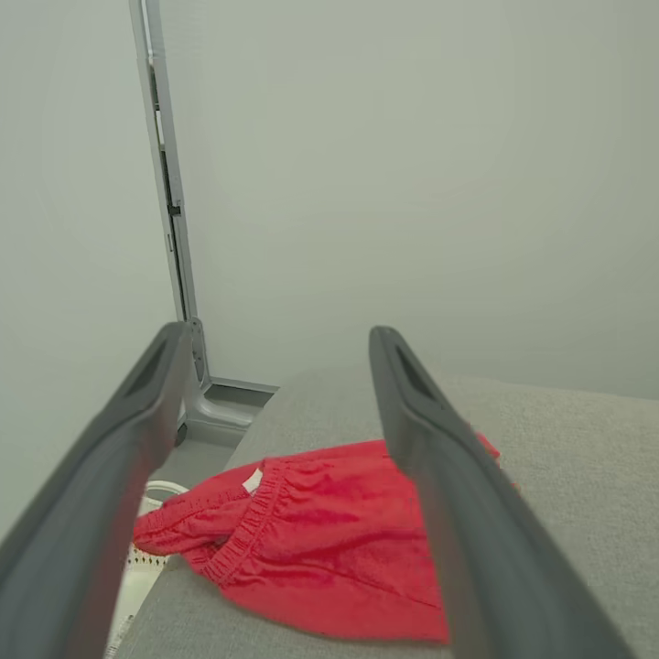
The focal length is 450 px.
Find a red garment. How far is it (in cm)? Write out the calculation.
Pixel: (307, 547)
Edges: (269, 458), (298, 628)
Apparent size = √((298 − 269)² + (628 − 458)²) = 172 px
Physical size ≈ 12.5 cm
Distance = focal length × physical size / apparent size = 450 × 12.5 / 172 = 32.7 cm
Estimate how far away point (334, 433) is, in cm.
45.6
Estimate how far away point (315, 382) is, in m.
0.568
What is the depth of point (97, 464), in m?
0.069
